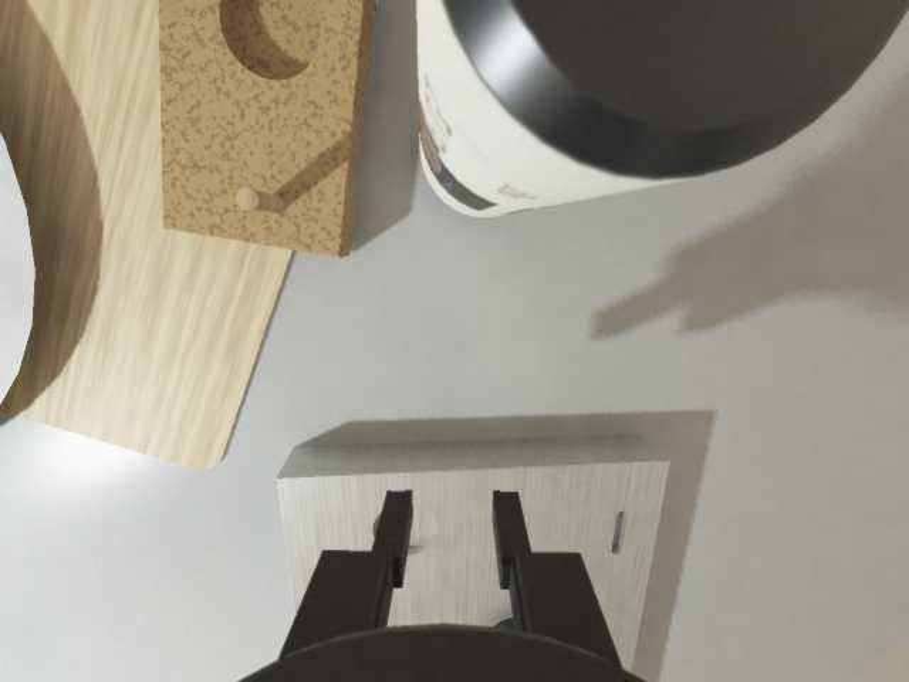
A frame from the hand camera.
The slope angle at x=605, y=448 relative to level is 90°.
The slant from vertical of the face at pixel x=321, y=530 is 90°.
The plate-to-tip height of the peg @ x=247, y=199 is 1 inch.
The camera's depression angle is 73°.
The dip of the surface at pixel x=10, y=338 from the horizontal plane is 11°.
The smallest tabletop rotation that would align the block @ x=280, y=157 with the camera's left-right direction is 80°.
